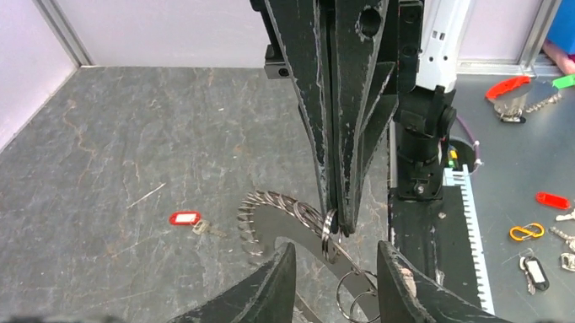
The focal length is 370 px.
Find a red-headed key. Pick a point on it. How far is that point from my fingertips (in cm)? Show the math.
Where the fingertips would meet: at (334, 249), depth ≈ 14.9 cm
Red-headed key: at (185, 218), depth ≈ 55.2 cm
Forward = object depth - fingertip depth = 55.2 - 14.9 = 40.3 cm
Right of the fingertips ≈ -23.3 cm
Down from the fingertips ≈ 0.5 cm
Total distance = sqrt(forward^2 + right^2 + down^2) = sqrt(40.3^2 + (-23.3)^2 + 0.5^2) = 46.6 cm
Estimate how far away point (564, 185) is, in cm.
57.9
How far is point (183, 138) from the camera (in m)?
0.668
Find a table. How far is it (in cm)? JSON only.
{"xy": [103, 169], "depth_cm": 62.6}
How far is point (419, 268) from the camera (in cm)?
49.5
